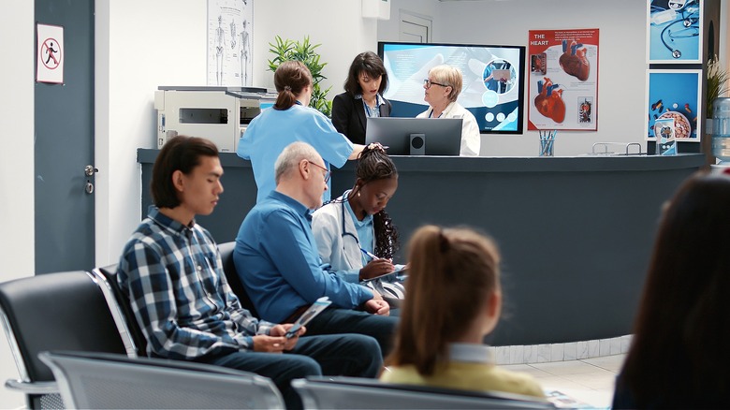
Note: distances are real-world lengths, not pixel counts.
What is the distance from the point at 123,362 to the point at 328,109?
18.0 ft

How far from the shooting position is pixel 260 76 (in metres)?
7.04

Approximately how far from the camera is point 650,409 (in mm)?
1506

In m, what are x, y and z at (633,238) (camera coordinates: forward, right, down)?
(5.06, 1.51, 0.19)

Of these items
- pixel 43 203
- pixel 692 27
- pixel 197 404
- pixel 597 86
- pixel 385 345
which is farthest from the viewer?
pixel 597 86

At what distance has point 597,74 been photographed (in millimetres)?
9484

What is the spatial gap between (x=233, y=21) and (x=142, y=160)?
1.66 m

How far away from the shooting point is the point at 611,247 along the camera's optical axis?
5.02 metres

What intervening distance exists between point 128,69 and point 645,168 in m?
3.02

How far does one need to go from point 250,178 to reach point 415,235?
3.40 metres

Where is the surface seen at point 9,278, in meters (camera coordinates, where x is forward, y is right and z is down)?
(3.58, -1.41, 0.29)

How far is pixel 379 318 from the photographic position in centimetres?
321

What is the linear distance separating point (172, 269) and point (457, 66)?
614cm

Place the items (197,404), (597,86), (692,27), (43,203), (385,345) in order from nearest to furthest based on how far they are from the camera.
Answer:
(197,404) → (385,345) → (43,203) → (692,27) → (597,86)

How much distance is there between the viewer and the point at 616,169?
4961 mm

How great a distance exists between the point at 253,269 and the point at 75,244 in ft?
7.49

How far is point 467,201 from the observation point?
482 cm

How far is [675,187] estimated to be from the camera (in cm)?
528

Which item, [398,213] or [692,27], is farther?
[692,27]

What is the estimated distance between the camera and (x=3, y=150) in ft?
11.6

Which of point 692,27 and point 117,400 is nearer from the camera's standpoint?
point 117,400

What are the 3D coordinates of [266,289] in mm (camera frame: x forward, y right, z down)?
(3051, -335, 288)

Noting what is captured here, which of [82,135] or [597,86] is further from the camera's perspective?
[597,86]
